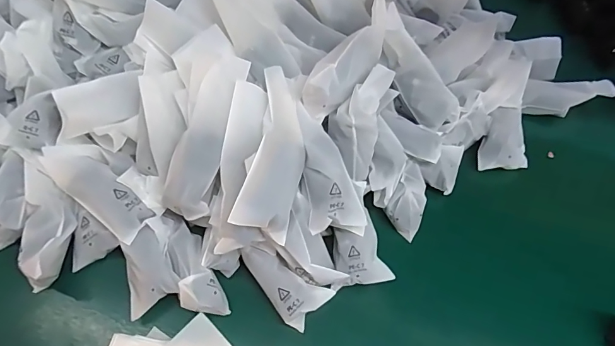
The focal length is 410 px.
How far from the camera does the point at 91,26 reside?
1.416 ft

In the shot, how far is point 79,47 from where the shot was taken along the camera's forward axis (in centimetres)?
43.7

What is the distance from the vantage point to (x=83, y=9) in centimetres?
42.7

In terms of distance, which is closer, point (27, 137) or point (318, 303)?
point (318, 303)

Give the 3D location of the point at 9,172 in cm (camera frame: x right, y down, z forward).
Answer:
(-28.5, 0.0, 40.3)

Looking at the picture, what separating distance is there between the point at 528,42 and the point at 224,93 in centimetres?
40.5

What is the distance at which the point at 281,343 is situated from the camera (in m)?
0.366

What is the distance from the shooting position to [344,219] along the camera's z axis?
36.2cm

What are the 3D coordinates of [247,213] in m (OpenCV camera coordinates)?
(-0.049, 0.033, 0.336)

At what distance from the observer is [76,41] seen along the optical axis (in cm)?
43.6

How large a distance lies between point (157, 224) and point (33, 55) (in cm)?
21.4

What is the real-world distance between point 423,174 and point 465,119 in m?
0.086

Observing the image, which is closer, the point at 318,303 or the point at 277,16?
the point at 318,303

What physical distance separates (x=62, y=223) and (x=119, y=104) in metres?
0.122

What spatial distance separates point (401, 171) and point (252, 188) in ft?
0.552

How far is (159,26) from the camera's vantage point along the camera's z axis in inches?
16.02

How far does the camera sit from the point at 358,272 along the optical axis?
1.226ft

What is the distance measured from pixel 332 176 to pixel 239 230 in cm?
9.4

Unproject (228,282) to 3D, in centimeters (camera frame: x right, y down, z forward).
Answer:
(-7.6, 10.5, 39.2)

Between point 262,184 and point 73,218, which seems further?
point 73,218

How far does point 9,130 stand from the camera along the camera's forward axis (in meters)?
0.405
